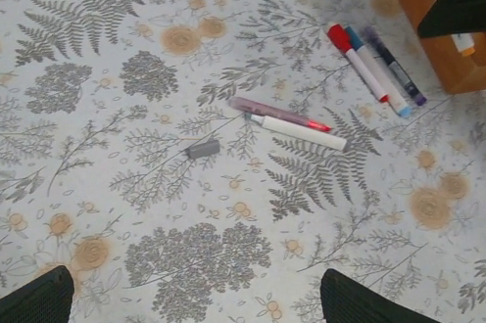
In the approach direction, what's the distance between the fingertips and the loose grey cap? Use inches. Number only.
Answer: 9.1
